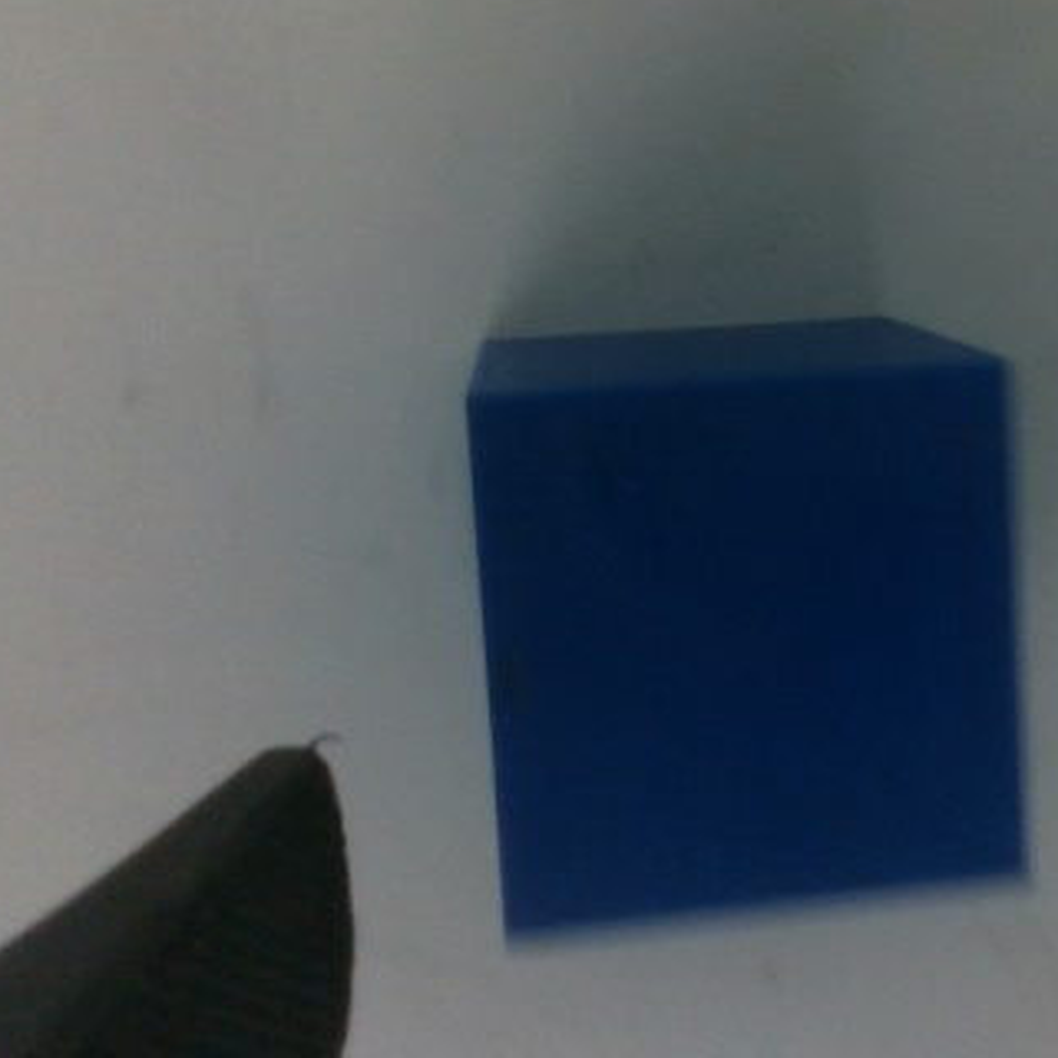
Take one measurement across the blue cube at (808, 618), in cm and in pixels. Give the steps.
True size ≈ 5.2 cm
Opposite edges: (485, 642), (1016, 604)
Size in pixels = √((1016 − 485)² + (642 − 604)²) = 532 px
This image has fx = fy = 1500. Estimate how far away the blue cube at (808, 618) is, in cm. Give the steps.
Distance from the camera = focal length × true size / size in pixels = 1500 × 5.2 / 532 = 14.7 cm
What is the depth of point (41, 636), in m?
0.174
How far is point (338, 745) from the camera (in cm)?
18.5
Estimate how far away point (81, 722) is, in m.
0.178
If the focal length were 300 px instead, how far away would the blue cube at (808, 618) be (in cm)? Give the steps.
Distance from the camera = focal length × true size / size in pixels = 300 × 5.2 / 532 = 2.9 cm
